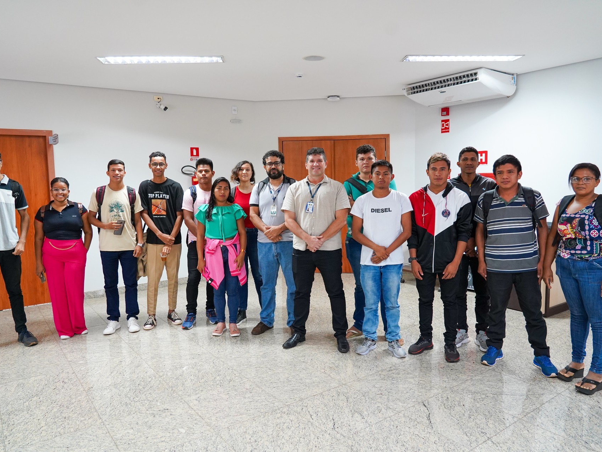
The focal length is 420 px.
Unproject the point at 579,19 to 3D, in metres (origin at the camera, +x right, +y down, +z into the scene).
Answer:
(2.28, -1.69, 3.47)

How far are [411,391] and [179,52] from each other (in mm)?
3642

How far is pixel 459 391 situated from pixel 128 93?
522 cm

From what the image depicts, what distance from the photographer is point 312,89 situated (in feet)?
19.0

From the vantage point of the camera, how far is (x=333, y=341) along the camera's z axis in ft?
12.1

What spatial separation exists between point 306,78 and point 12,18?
121 inches

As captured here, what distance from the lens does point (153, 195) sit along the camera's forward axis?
13.4ft

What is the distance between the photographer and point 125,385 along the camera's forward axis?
2.93 metres

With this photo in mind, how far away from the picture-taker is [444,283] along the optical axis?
126 inches

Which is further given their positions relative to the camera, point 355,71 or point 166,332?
point 355,71

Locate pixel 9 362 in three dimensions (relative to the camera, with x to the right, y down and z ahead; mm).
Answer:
(-2365, 1103, 3354)

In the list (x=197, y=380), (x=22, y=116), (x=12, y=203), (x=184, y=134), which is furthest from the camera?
(x=184, y=134)

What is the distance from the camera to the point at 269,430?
7.76 ft

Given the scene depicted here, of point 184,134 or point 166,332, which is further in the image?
point 184,134

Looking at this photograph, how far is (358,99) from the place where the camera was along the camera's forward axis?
6.41 meters

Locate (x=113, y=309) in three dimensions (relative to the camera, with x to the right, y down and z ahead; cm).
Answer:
(-183, 81, 405)

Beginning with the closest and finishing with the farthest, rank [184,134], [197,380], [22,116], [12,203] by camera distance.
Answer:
[197,380], [12,203], [22,116], [184,134]

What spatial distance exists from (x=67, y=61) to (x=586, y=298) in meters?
4.97

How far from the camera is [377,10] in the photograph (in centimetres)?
320

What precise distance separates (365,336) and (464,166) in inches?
62.8

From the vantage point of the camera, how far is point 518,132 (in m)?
5.29

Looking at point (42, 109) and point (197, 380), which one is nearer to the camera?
point (197, 380)

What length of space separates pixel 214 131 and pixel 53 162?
2.19 metres
